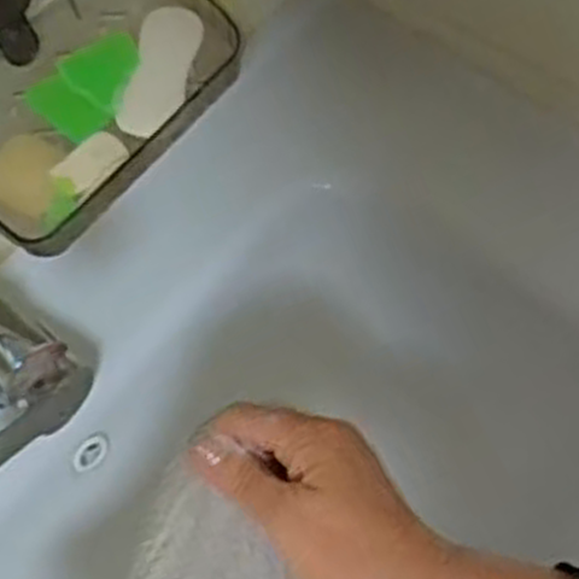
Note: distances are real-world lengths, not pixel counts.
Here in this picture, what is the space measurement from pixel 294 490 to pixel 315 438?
0.023 m

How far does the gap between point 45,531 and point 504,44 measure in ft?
1.574

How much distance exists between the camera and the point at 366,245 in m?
0.706

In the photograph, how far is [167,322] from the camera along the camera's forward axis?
0.666 meters

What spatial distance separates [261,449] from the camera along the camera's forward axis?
1.372ft

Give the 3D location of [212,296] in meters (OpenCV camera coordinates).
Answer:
(-0.055, 0.004, 0.684)

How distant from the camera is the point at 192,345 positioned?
673mm

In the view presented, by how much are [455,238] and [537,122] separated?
0.359 feet

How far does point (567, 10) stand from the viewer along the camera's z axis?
2.161ft

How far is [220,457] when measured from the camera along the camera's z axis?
421 millimetres

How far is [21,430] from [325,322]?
0.243m

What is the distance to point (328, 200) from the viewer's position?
708 millimetres

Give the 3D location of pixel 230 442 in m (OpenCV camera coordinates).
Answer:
(-0.025, 0.067, 0.421)

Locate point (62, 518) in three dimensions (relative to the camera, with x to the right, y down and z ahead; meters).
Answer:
(-0.148, 0.149, 0.640)

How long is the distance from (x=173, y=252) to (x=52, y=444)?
0.498ft

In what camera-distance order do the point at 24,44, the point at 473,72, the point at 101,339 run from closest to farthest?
the point at 24,44 < the point at 101,339 < the point at 473,72

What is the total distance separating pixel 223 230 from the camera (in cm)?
69.7

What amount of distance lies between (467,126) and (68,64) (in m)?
0.308

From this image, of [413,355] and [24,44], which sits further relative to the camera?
[413,355]

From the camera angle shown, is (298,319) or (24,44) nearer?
(24,44)

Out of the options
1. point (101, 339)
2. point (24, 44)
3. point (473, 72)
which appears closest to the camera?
point (24, 44)

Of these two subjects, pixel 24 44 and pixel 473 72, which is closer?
pixel 24 44

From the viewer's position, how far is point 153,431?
2.168 ft
